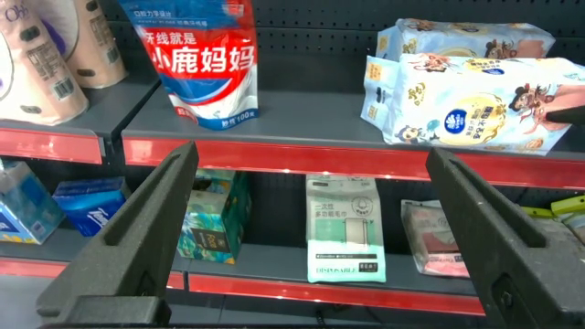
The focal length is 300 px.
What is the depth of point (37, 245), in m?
0.691
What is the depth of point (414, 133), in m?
0.366
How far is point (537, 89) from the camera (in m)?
0.324
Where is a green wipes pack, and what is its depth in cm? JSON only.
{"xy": [344, 214], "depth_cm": 66.8}
